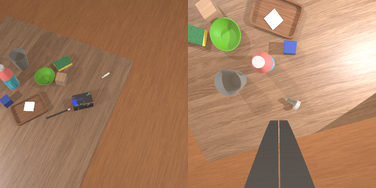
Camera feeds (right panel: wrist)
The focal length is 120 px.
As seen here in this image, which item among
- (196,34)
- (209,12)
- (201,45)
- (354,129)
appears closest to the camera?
(209,12)

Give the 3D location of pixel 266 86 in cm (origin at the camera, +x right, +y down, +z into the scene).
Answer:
(-6.5, -3.2, 50.8)

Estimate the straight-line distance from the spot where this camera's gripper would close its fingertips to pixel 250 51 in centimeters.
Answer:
43.1

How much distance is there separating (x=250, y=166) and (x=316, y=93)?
59.97 inches

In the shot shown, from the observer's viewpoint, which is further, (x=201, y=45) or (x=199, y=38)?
(x=201, y=45)

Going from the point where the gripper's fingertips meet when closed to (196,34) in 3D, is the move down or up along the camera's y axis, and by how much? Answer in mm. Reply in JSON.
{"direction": "up", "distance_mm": 237}

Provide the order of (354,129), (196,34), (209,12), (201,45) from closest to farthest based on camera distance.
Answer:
(209,12)
(196,34)
(201,45)
(354,129)

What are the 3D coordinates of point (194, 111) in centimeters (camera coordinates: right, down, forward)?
(-37.4, 7.5, 53.4)

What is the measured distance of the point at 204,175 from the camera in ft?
5.353

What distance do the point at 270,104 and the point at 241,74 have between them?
171mm

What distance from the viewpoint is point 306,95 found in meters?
0.515

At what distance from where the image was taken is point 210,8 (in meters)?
0.403

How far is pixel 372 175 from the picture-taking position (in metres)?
1.615

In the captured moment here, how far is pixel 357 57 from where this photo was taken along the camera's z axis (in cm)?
48.1

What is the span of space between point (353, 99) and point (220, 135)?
1.948 ft

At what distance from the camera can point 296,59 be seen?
1.590 feet

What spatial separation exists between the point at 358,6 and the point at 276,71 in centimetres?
37.0

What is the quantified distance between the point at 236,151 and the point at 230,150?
0.097ft

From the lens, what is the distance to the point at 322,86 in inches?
19.95

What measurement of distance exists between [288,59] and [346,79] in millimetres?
244

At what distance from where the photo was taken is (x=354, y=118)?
53.6 centimetres

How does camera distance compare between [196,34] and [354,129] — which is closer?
[196,34]

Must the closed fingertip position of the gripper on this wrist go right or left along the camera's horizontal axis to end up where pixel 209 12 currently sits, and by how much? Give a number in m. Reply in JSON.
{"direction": "left", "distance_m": 0.234}

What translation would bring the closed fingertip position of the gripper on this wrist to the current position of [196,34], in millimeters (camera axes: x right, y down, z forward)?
(-299, -238, 332)

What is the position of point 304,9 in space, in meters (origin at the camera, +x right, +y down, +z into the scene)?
(0.081, -0.301, 0.447)

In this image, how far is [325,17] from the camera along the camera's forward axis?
0.452 metres
